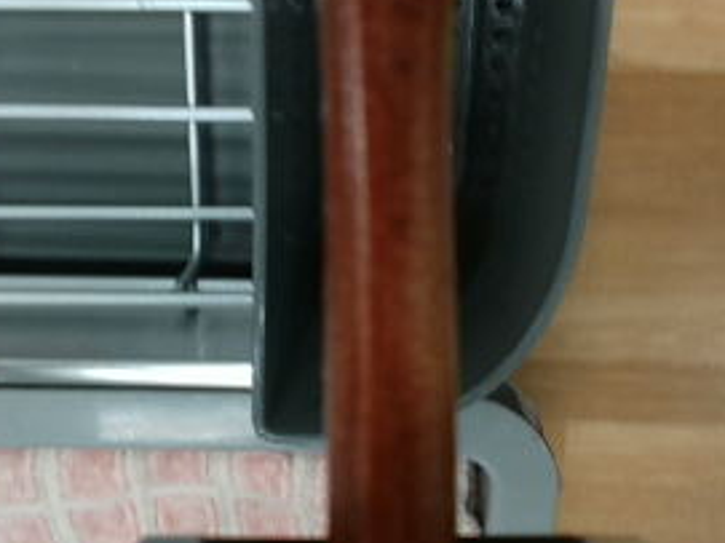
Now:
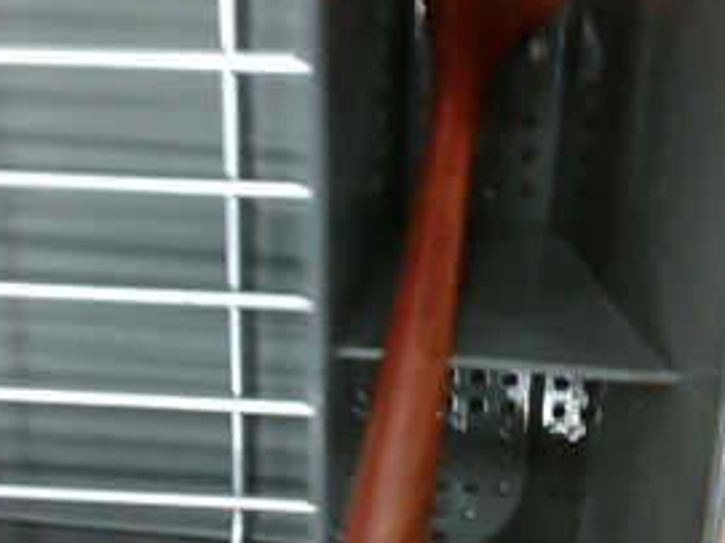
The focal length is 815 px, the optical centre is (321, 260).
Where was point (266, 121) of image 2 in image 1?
out of view
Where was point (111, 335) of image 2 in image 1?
[66, 64]
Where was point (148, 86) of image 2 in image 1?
out of view
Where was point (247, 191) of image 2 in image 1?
out of view
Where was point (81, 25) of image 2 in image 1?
out of view
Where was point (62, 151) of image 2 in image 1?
out of view
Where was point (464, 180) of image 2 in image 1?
out of view
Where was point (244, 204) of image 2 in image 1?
out of view
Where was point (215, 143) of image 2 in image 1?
out of view
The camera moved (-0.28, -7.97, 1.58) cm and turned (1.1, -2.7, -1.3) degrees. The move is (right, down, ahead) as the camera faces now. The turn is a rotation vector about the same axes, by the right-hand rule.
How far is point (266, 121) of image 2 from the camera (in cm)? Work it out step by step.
Match in image 1: out of view, so can't triangulate
Estimated depth ≈ 21.5 cm
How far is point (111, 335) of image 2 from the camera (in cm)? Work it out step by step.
Match in image 1: (66, 64)
Lens distortion: small
Without the rotation = (66, 64) rotated by (-1.1, 2.7, 1.3) degrees = (113, 78)
Shift in y = 78 - 335 = -257 px
Pixels from centre = 78 - 260 = -182 px
Depth = (focal length × move down - pixels from centre × move ahead) / shift = (815 × (-7.97) - (-182) × 1.58) / (-257) = (-6495.55 - (-287.56)) / (-257) = -6207.99 / (-257) = 24.2 cm
